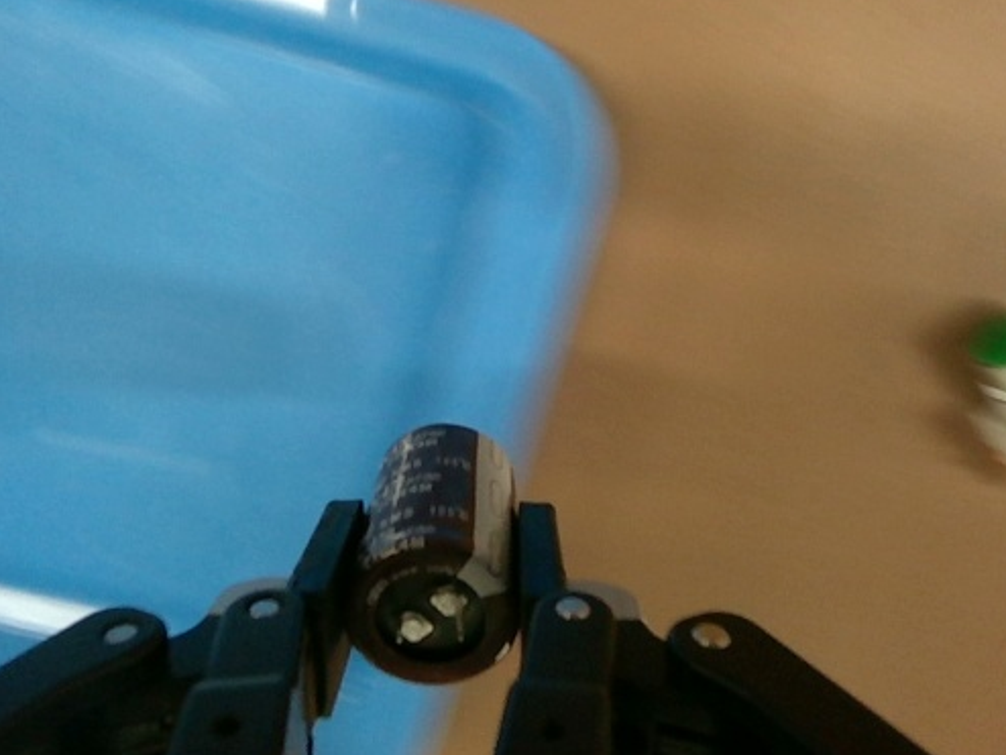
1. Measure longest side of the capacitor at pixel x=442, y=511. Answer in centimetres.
5.0 centimetres
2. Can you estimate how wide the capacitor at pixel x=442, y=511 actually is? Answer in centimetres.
2.7 centimetres
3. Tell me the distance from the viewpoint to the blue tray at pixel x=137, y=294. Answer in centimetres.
24.2 centimetres
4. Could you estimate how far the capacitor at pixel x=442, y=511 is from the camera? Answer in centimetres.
14.2 centimetres
